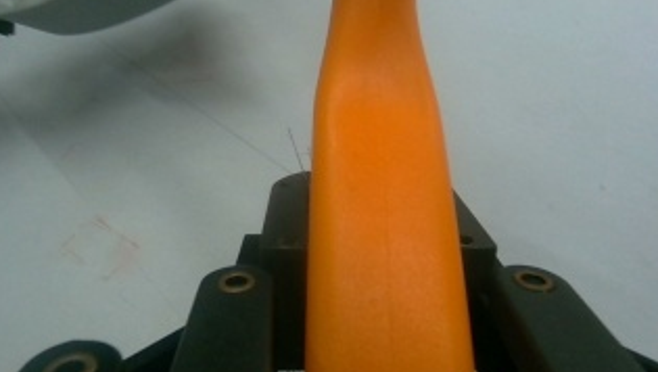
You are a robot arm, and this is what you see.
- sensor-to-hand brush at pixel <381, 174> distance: 8 centimetres.
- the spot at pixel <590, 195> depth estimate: 21 centimetres.
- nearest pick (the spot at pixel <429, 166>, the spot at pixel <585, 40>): The spot at pixel <429, 166>.
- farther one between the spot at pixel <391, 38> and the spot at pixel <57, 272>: The spot at pixel <57, 272>.
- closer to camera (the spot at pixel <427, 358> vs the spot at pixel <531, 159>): The spot at pixel <427, 358>.
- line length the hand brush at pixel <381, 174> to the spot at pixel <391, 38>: 3 centimetres.
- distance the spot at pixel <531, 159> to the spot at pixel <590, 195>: 3 centimetres.
